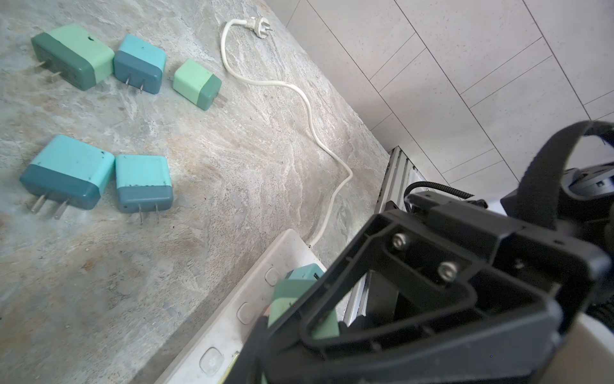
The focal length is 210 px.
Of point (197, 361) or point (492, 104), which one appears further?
point (492, 104)

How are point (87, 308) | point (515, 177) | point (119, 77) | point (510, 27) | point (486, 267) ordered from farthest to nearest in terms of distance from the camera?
point (515, 177) → point (510, 27) → point (119, 77) → point (87, 308) → point (486, 267)

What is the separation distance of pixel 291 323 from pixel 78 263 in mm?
199

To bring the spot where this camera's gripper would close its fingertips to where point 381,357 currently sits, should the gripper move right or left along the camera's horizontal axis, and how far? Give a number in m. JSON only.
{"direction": "right", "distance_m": 0.024}

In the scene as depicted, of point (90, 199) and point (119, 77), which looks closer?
point (90, 199)

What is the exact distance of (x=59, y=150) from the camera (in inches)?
6.66

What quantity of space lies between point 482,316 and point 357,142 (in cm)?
46.6

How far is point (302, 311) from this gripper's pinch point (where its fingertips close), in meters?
0.023

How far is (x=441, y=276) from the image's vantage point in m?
0.079

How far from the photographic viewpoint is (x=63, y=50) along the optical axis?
0.195m

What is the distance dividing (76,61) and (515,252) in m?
0.339

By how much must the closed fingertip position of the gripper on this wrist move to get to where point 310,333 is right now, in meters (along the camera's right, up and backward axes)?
(0.006, 0.010, 0.021)

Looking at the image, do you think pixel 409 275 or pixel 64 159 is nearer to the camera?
pixel 409 275

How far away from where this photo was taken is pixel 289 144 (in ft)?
1.182

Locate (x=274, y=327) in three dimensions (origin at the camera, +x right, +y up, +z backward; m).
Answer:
(-0.007, -0.039, -0.073)

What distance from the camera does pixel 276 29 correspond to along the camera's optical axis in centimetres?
46.2

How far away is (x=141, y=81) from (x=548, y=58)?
2.210 ft

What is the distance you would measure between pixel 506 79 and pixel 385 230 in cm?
57.5

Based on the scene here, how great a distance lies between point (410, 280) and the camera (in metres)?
0.084

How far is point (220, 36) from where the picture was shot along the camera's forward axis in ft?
1.175

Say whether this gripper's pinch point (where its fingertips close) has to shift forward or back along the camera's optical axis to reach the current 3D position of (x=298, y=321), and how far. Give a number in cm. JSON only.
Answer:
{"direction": "back", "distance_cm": 2.0}

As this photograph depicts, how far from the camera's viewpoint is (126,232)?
0.644 ft

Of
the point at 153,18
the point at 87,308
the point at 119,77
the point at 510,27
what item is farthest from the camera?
the point at 510,27

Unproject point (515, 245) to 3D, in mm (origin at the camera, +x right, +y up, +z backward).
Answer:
(80, -14, -78)

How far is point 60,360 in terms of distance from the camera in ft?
0.490

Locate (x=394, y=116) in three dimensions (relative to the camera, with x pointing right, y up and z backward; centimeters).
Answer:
(26.0, 21.7, -56.6)

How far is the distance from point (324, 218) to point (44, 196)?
303mm
